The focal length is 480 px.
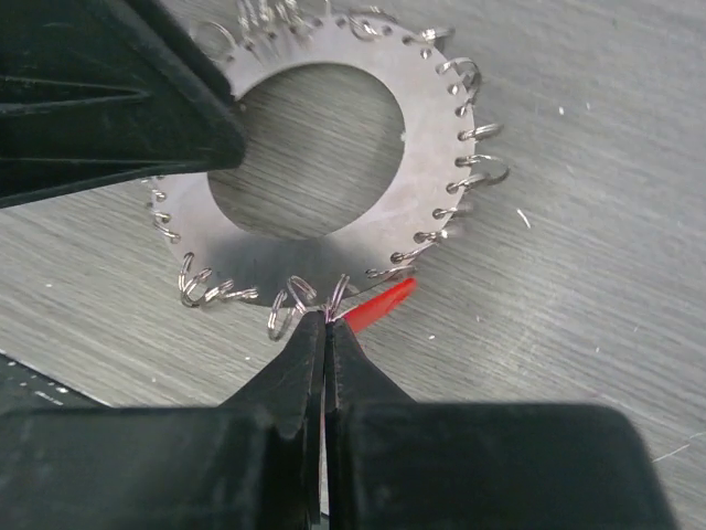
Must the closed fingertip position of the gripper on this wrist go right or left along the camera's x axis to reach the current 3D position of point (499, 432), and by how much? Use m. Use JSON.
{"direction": "right", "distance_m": 0.019}

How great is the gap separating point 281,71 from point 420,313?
13.3cm

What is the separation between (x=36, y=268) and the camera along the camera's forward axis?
24.9 cm

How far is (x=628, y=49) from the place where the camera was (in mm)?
215

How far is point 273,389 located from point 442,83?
170mm

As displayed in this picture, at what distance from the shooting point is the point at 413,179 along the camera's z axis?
0.216 m

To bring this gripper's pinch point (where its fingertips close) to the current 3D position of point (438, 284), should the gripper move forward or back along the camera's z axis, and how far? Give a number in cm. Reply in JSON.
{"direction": "forward", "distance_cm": 8.1}

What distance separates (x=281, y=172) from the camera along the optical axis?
0.233 metres

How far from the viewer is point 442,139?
211 mm

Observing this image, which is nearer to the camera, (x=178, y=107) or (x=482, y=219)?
(x=178, y=107)

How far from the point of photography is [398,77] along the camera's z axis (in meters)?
0.215

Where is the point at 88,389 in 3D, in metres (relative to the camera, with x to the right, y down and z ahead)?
(-0.143, 0.067, 0.250)

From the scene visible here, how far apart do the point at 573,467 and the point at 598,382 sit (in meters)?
0.222

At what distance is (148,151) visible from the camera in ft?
0.416

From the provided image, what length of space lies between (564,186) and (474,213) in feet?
0.137

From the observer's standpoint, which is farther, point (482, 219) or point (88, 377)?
point (88, 377)

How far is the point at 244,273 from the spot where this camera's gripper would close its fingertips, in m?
0.086

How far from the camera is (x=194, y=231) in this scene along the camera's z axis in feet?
0.736

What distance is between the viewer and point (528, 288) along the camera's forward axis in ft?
0.742

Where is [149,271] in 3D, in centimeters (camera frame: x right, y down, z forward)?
(-10.5, 0.3, 24.3)

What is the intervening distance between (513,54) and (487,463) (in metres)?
0.226

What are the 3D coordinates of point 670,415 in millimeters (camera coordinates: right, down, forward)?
(147, 70, 224)

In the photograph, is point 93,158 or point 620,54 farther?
point 620,54

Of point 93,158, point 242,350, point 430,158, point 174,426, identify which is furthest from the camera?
point 242,350

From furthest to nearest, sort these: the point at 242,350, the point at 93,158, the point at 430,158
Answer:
the point at 242,350, the point at 430,158, the point at 93,158

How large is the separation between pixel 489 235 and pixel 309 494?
0.608 feet

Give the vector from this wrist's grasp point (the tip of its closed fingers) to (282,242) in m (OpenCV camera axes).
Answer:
(-0.025, -0.031, 0.078)
